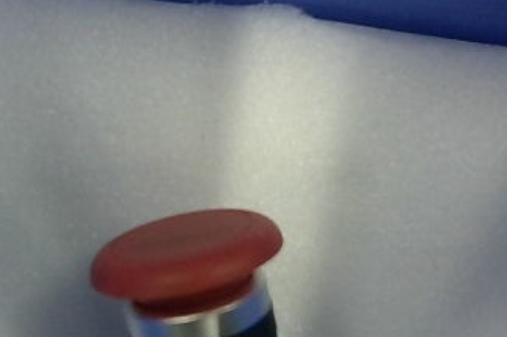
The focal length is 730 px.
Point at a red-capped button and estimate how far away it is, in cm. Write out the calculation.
Location: (182, 260)
Edge pixels: (91, 279), (281, 244)
Size in pixels = √((281 − 91)² + (279 − 244)²) = 193 px
True size ≈ 3.8 cm
Distance = focal length × true size / size in pixels = 730 × 3.8 / 193 = 14.4 cm
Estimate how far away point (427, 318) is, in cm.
17.7
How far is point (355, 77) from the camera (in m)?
0.167
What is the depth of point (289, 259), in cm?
17.3
